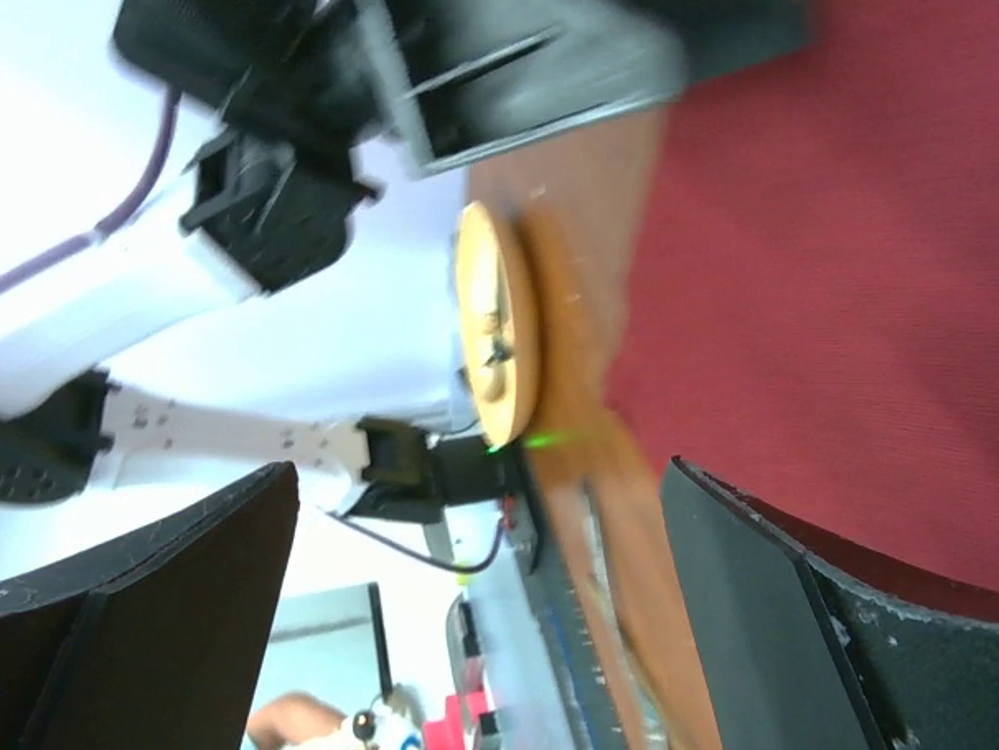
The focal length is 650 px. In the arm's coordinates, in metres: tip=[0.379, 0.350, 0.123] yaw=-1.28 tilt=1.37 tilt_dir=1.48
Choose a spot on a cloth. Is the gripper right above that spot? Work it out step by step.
Cloth: at (810, 353)
Where the gripper would land: (876, 413)
Error right in the picture ~ -0.029 m
Error up in the picture ~ 0.004 m
Picture right, in the arm's axes = (cos(yaw), sin(yaw)) = (cos(-1.28), sin(-1.28)) = (0.287, -0.958)
Picture up, in the arm's axes = (-sin(yaw), cos(yaw)) = (0.958, 0.287)
Move = error right * picture right + error up * picture up = -0.029 * (0.287, -0.958) + 0.004 * (0.958, 0.287) = (-0.004, 0.029) m
New position = tip + move = (0.379, 0.350) + (-0.004, 0.029) = (0.375, 0.379) m
Distance to move = sqrt((-0.004)**2 + 0.029**2) = 0.029 m
Lined up (within 0.02 m)? 0.029 >= 0.02, so no
